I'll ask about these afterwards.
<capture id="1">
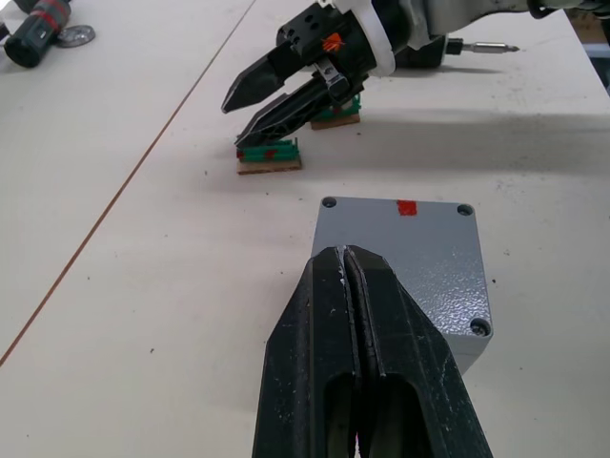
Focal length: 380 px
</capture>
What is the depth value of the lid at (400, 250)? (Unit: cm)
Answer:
About 16.9 centimeters from the camera.
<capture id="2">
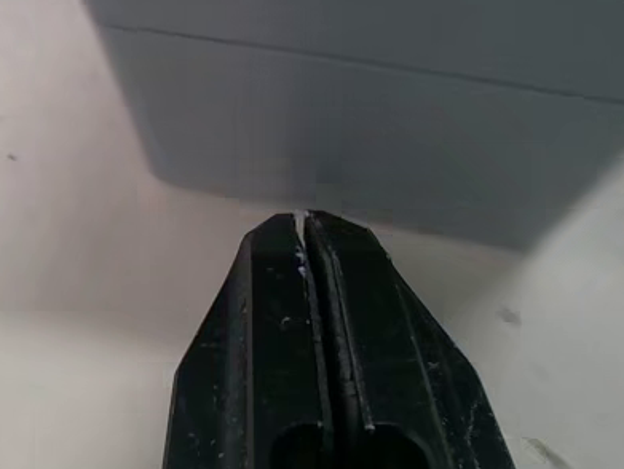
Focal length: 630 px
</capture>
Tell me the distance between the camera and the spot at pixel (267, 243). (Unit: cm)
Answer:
I'd estimate 8.3 centimeters.
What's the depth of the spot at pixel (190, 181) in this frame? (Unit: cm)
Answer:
It's roughly 10.7 centimeters from the lens.
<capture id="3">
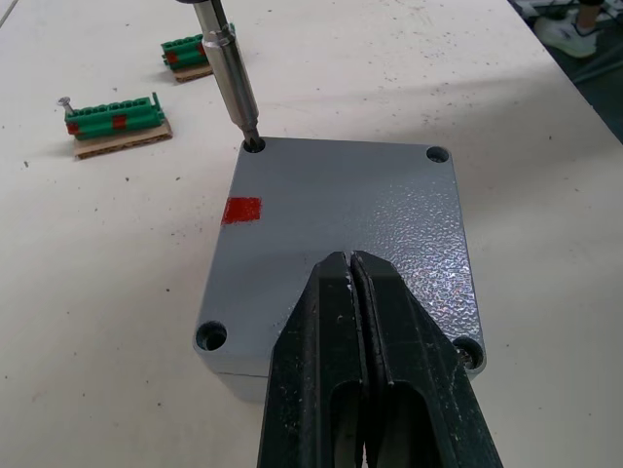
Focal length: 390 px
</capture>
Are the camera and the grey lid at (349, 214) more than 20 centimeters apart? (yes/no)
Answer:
no
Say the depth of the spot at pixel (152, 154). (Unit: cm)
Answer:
20.6 centimeters or so.
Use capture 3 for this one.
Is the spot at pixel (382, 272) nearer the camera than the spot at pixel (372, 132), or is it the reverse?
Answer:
Going with the spot at pixel (382, 272).
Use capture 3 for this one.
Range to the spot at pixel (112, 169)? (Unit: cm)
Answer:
20.1 centimeters from the camera.
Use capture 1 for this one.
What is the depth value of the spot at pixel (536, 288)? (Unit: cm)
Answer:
Estimated at 21.3 centimeters.
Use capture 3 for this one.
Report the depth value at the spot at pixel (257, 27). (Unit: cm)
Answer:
Maybe 28.1 centimeters.
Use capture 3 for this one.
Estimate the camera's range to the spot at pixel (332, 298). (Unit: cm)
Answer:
About 7.6 centimeters from the camera.
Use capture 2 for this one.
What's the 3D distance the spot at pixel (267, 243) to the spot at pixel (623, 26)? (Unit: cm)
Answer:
It comes to 4.7 centimeters.
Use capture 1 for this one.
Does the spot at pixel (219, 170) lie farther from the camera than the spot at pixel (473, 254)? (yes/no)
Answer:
yes
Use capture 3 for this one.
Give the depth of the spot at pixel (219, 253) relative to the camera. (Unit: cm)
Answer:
I'd say 10.6 centimeters.
